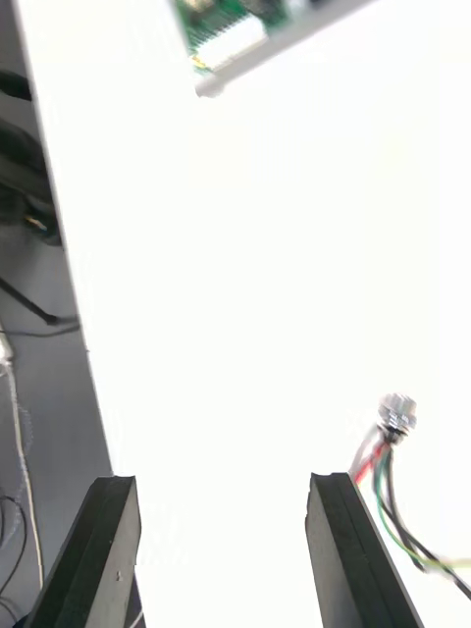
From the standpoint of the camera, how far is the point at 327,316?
409mm

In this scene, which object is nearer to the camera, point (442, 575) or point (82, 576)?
point (82, 576)

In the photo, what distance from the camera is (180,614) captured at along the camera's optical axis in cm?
41.0

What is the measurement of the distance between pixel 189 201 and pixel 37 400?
1.305 meters

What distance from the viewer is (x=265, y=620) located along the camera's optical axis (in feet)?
1.251

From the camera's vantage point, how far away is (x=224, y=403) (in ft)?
1.414

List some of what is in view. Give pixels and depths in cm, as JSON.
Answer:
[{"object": "socket", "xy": [398, 409], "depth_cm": 37.2}]

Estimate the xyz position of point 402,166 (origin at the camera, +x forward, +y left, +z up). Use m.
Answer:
(0.406, -0.181, 0.156)

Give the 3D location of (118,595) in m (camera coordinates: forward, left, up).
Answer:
(0.077, 0.023, -0.057)

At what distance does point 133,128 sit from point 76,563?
22.00 inches

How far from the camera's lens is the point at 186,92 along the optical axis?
0.509m

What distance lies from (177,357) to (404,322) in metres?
0.253

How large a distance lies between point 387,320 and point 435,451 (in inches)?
5.16

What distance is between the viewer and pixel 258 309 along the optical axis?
435mm

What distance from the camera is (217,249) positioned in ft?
1.517

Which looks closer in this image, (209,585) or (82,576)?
(82,576)

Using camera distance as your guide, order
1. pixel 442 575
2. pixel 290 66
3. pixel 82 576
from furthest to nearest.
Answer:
pixel 290 66
pixel 442 575
pixel 82 576

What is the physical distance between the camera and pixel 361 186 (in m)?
0.417
